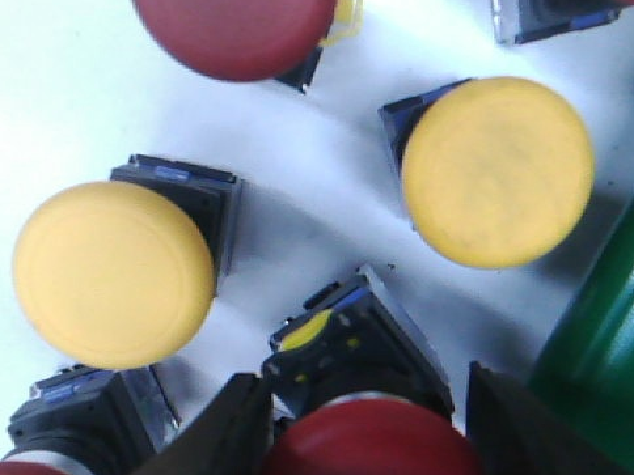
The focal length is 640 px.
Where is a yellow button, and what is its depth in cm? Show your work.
Pixel: (499, 157)
Opposite edges: (402, 172), (592, 172)
Apparent span = 592 - 402 = 190 px
Real span ≈ 3.8 cm
Distance = focal length · real span / apparent span = 640 · 3.8 / 190 = 12.8 cm
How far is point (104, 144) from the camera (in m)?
0.192
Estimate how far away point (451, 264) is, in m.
0.209
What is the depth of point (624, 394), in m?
0.147
